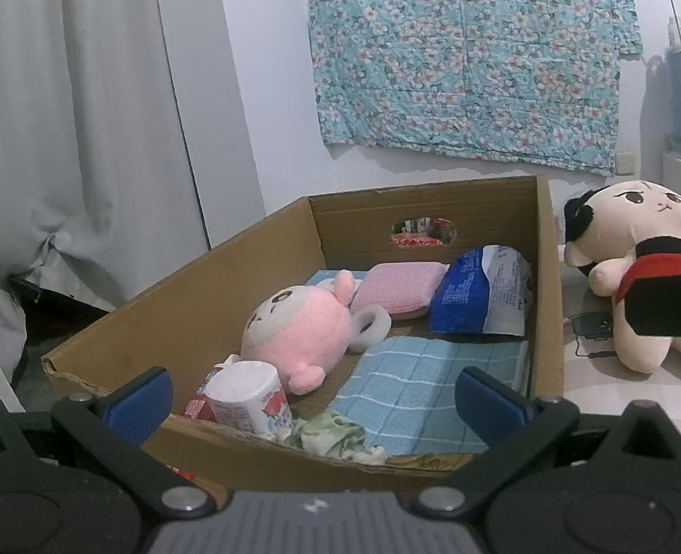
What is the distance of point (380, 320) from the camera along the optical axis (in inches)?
14.68

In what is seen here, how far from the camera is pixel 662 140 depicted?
126.1 cm

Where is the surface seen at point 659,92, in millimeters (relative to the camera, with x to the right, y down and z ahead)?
(1196, -669, 1196)

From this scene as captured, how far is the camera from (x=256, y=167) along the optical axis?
156.7 centimetres

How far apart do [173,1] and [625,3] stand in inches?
68.55

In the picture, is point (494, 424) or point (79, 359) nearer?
point (494, 424)

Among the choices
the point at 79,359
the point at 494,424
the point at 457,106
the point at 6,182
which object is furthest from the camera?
the point at 457,106

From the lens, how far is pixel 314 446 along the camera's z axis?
0.707 feet

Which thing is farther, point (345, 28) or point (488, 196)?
point (345, 28)

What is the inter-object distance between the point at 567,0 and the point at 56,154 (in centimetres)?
190.1

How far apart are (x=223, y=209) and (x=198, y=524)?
1.738 metres

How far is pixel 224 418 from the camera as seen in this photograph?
25.1cm

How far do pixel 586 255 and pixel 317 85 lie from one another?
67.96 inches

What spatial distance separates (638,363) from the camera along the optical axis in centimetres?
25.8

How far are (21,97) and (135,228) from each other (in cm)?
65.2

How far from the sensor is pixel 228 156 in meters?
1.594

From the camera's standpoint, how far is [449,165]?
1.681 metres

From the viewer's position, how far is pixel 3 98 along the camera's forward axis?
3.312 ft

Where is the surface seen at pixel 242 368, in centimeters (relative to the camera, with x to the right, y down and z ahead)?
(-6.1, 5.8, 26.9)

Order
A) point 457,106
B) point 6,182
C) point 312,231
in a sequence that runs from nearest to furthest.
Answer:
1. point 312,231
2. point 6,182
3. point 457,106

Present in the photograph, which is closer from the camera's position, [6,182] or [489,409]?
[489,409]

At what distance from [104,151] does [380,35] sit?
1.159m

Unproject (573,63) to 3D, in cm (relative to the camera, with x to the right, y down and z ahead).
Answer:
(86.4, -76.9, 130.2)
